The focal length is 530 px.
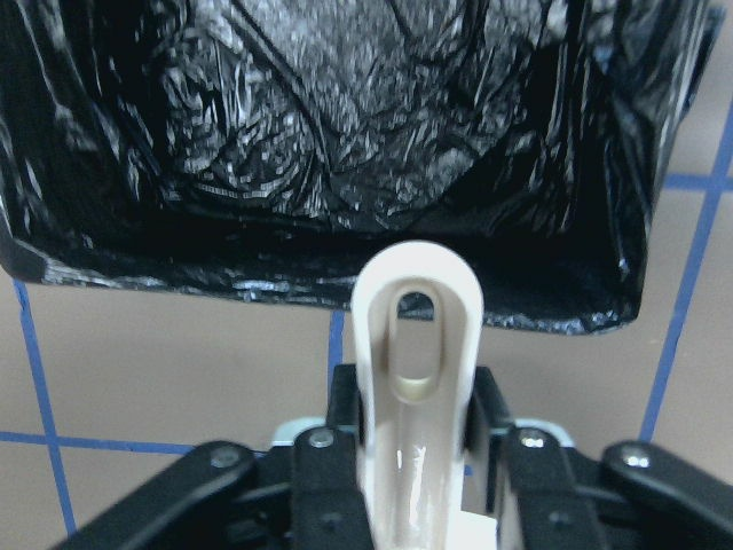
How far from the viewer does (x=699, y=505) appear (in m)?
0.091

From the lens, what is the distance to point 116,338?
39.8 centimetres

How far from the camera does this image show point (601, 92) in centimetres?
27.7

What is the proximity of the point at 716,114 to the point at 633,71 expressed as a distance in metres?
0.098

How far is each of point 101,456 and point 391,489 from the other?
36.4 cm

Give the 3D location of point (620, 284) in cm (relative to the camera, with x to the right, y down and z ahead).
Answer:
(12.5, 0.6, 26.6)

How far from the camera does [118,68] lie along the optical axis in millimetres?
309

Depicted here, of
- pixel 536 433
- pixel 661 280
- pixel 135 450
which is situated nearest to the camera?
pixel 536 433

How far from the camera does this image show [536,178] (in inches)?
12.53

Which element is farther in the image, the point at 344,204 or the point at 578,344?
the point at 578,344

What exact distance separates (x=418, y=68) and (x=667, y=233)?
0.192 m

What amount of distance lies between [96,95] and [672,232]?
364mm

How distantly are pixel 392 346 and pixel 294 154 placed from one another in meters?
0.213

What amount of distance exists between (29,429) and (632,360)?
18.50 inches

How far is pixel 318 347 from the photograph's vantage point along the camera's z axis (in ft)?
1.262

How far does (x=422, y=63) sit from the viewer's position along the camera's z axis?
0.306 m

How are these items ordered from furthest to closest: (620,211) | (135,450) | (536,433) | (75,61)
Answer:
(135,450) > (75,61) > (620,211) > (536,433)

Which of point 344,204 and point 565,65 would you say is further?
point 344,204

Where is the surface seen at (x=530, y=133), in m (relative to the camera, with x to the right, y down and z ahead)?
(0.094, -0.082, 0.312)

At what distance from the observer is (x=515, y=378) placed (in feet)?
1.245

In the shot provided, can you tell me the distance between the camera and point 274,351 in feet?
1.271

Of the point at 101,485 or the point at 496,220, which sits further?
the point at 101,485

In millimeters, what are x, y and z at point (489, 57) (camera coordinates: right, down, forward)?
(67, -123, 302)
